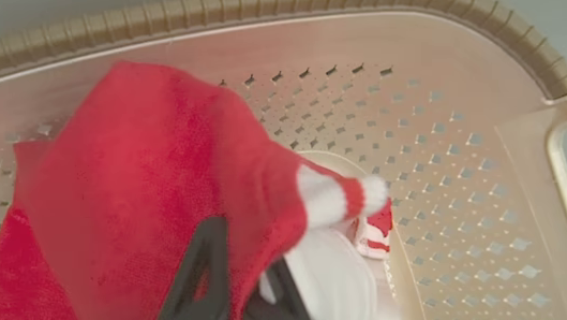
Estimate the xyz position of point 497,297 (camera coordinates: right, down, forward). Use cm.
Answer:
(8.2, 5.3, 20.8)

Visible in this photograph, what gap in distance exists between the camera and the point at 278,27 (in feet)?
0.59

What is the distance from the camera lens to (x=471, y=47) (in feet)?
0.59

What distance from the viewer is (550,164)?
0.17 meters

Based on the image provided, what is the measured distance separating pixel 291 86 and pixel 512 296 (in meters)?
0.12

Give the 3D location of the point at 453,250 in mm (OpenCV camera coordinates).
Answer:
(71, 38, 225)

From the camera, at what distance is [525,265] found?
19.4 centimetres

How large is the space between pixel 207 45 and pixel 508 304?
5.77 inches

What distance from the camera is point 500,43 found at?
0.570 feet

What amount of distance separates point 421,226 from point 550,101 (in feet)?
0.29

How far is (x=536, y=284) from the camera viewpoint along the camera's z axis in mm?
191

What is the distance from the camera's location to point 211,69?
191 millimetres

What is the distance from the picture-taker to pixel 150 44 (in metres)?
0.17

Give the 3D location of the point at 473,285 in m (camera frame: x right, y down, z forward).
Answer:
(0.077, 0.051, 0.220)

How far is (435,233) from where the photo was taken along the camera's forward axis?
0.766 ft

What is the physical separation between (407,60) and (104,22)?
4.25 inches
